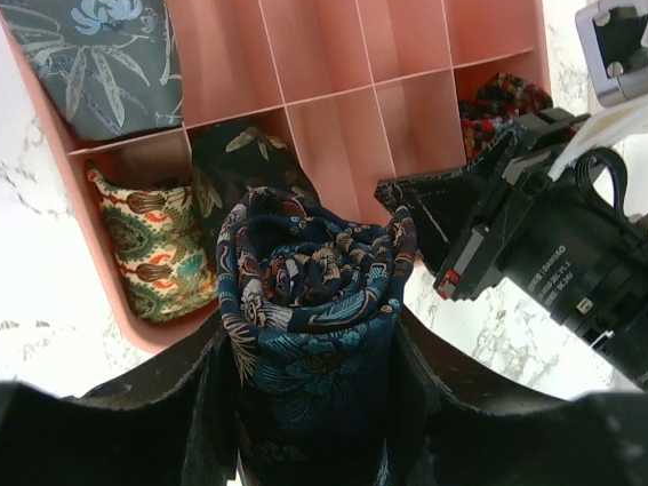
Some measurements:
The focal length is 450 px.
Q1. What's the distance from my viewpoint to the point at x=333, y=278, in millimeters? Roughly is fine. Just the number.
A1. 118

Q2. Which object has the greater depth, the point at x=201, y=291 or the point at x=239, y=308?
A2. point at x=201, y=291

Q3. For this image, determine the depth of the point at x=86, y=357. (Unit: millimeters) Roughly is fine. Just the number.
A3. 310

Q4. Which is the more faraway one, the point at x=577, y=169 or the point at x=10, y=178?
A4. point at x=10, y=178

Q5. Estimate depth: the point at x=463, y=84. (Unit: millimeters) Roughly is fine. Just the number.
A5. 336

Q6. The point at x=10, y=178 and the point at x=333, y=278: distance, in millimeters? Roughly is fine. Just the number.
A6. 256

